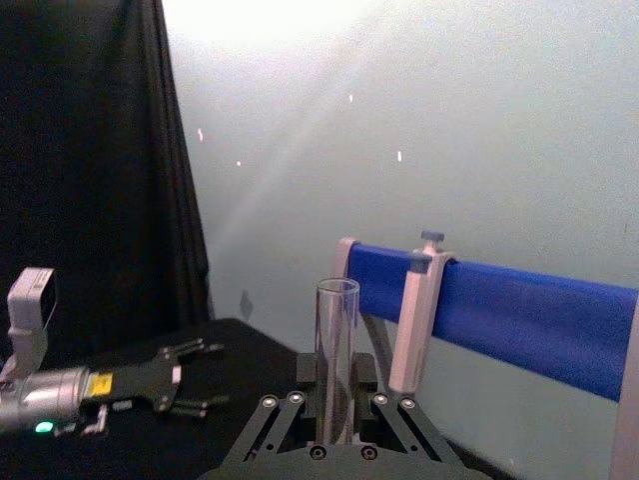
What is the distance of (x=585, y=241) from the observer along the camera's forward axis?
13.46 inches

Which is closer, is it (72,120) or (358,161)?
(358,161)

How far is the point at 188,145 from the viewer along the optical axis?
1.00 meters

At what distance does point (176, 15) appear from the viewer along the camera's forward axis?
36.31 inches

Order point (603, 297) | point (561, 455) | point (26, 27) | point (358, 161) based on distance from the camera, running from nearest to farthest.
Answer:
point (603, 297)
point (561, 455)
point (358, 161)
point (26, 27)

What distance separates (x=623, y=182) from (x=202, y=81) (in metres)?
0.82

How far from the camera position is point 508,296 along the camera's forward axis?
0.945 ft

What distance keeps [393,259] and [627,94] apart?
22.6 centimetres

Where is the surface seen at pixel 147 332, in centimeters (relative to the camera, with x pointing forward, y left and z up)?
(101.3, 43.9, -23.8)

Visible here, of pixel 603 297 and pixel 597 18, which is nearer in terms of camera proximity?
pixel 603 297

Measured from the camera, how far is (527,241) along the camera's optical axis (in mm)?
383

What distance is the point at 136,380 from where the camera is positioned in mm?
423

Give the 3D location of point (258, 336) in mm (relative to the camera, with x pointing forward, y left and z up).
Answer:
(843, 126, -206)

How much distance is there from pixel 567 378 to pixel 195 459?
1.444ft

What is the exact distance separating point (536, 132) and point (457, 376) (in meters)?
0.29

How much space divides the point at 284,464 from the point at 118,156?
1.00 meters

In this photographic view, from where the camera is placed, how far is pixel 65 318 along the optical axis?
2.953 feet

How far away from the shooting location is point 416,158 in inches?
18.46

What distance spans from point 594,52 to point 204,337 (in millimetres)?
808

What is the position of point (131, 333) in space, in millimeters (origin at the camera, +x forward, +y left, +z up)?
(989, 470, -236)

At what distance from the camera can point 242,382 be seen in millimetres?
667

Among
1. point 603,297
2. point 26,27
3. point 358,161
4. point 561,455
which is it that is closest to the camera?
point 603,297
